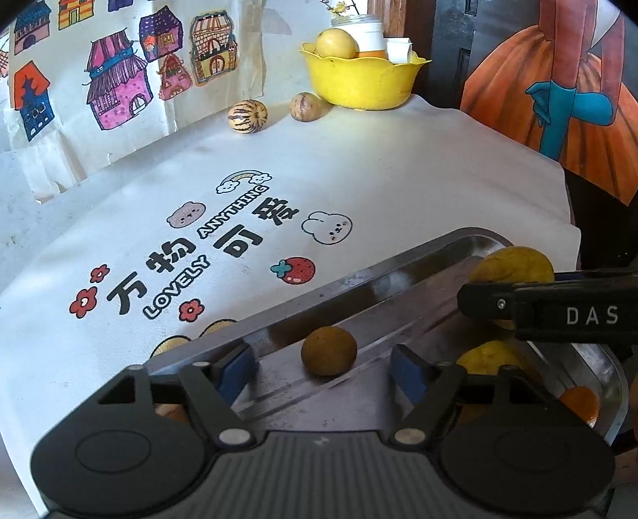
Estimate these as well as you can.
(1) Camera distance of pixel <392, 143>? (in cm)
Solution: 36.3
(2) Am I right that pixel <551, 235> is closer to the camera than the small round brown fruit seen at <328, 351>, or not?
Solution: no
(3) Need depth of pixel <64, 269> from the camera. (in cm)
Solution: 21.1
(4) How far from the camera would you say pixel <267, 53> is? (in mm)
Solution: 393
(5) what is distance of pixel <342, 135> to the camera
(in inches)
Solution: 14.8
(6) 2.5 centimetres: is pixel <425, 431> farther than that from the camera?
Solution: yes
